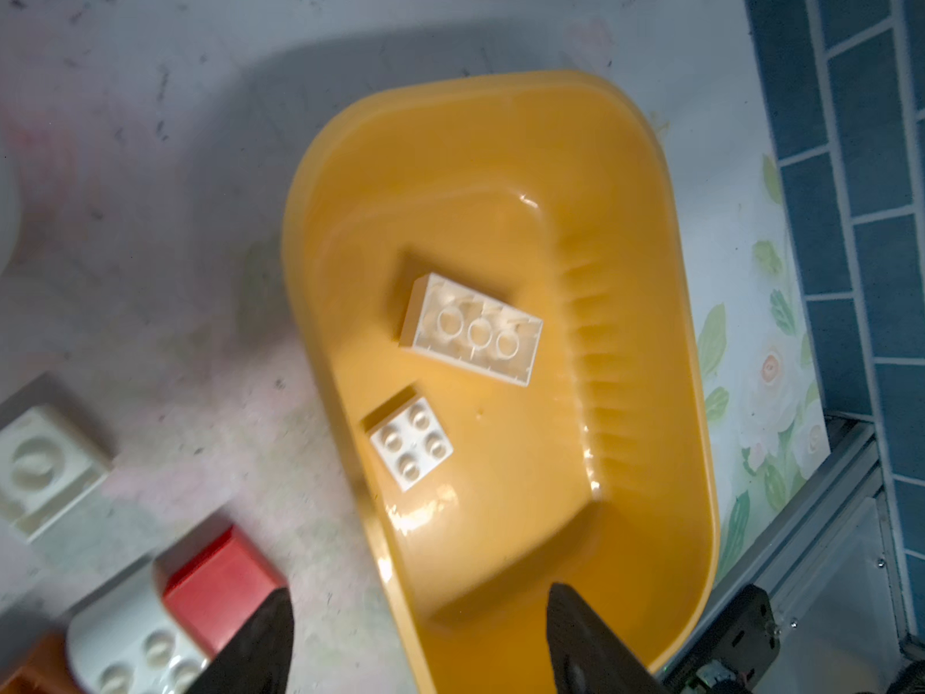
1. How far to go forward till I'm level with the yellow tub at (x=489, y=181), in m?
Along where the gripper points, the separation between its tips and the yellow tub at (x=489, y=181) is 0.151 meters.
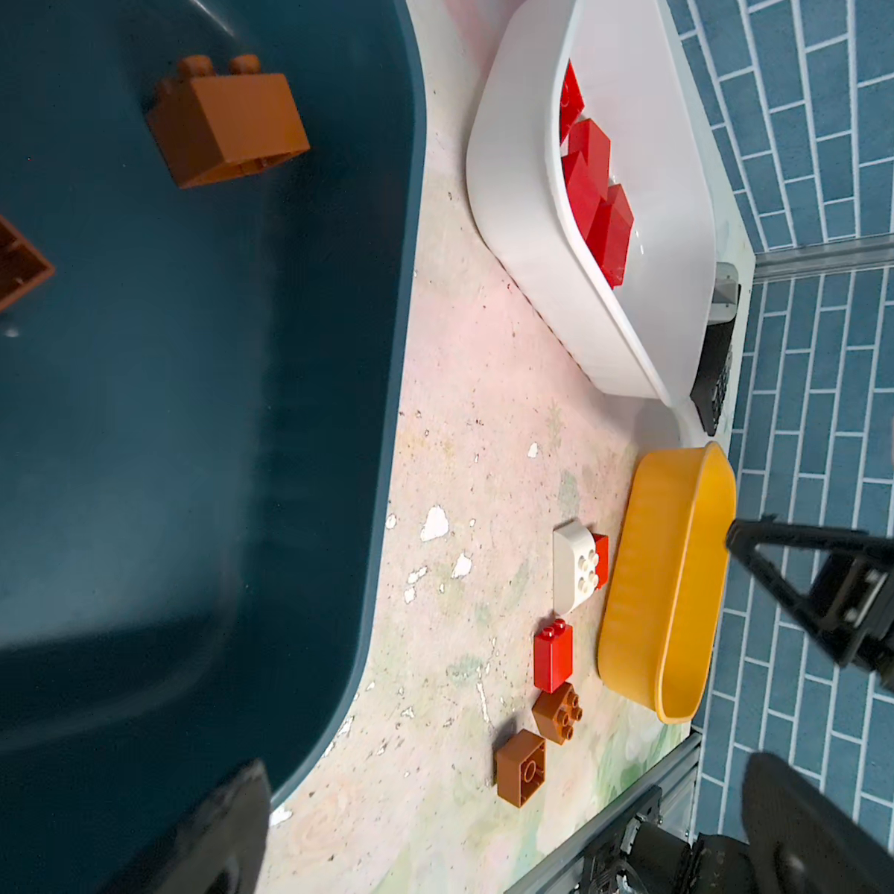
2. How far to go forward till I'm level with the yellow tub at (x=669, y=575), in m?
Along where the gripper points, the separation between its tips and the yellow tub at (x=669, y=575) is 0.286 meters.
